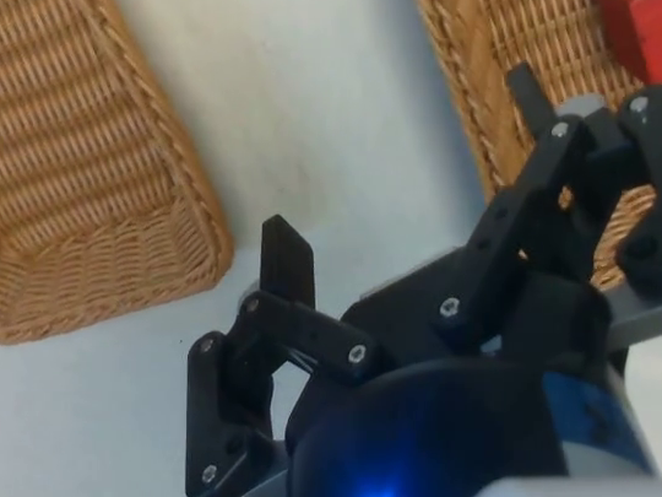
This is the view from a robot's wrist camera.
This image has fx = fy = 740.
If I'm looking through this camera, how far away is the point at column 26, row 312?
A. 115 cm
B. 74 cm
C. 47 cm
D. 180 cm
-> C
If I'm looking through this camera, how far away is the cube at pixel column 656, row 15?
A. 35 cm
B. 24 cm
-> A
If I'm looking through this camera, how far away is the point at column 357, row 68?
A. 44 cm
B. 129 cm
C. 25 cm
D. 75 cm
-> A
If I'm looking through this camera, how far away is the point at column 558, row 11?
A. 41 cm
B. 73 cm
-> A
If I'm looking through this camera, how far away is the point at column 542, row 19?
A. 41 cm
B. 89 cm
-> A
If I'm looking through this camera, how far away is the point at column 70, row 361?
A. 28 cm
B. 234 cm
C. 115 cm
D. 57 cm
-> D
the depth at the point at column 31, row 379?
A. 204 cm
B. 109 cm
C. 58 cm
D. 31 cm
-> C
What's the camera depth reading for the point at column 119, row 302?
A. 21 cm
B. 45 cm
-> B
